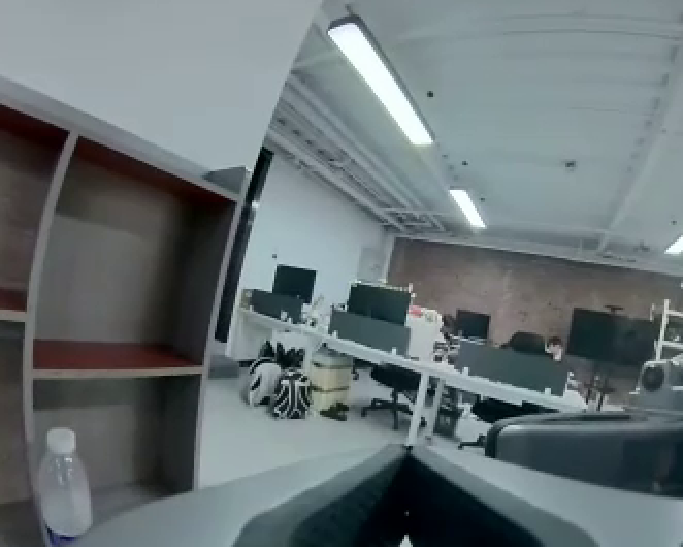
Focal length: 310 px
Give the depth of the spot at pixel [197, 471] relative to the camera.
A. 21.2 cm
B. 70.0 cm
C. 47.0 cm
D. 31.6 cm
C
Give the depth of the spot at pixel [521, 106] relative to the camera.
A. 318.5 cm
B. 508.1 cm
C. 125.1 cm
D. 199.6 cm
D
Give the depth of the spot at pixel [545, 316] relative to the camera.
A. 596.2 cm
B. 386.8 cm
B
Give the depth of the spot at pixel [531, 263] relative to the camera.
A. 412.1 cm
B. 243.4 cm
A
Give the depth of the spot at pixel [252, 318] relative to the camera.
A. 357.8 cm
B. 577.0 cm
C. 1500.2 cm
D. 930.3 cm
A
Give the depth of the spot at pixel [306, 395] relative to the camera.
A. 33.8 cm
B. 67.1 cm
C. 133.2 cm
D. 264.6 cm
D
